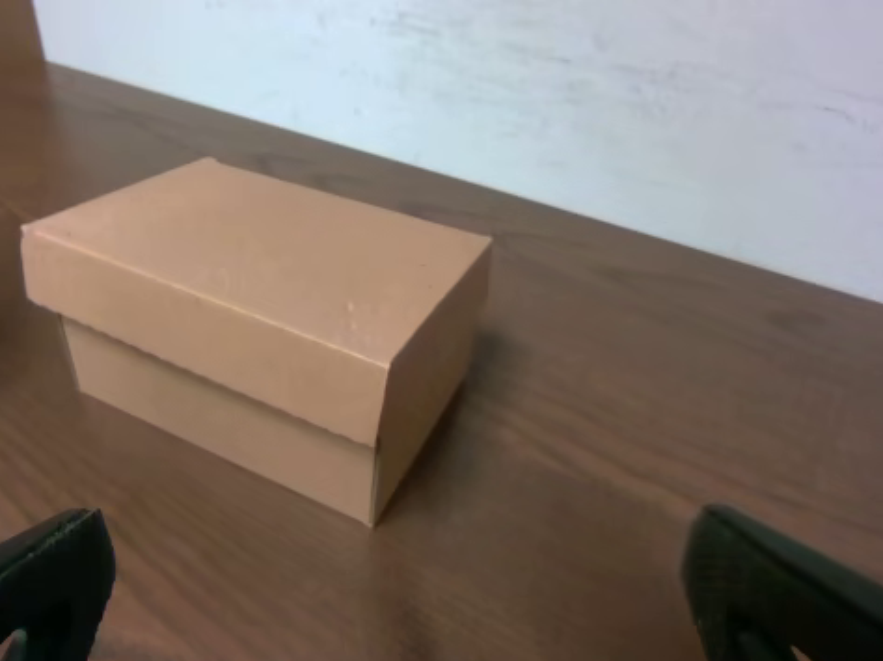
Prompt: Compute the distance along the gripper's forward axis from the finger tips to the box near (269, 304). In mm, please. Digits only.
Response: 162

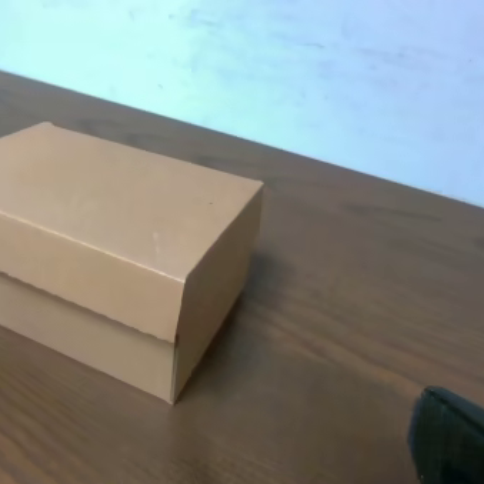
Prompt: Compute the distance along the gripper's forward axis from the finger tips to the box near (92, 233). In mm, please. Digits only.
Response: 162

